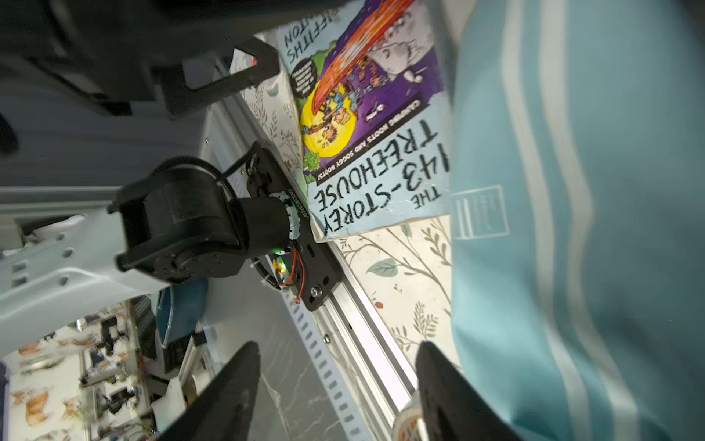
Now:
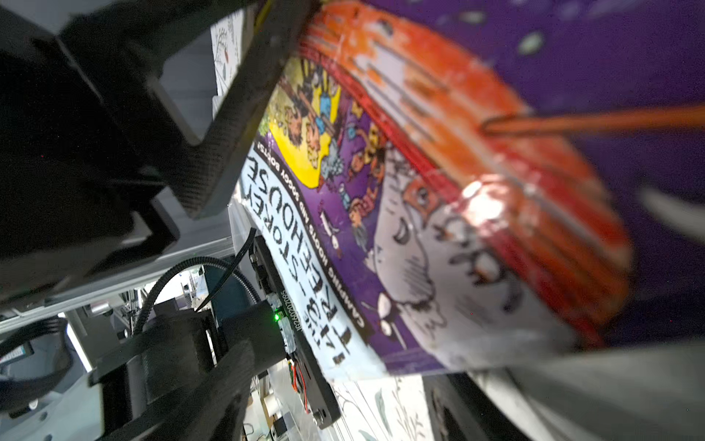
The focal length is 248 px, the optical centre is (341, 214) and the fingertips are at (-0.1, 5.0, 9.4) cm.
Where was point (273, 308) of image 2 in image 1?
[281, 199]
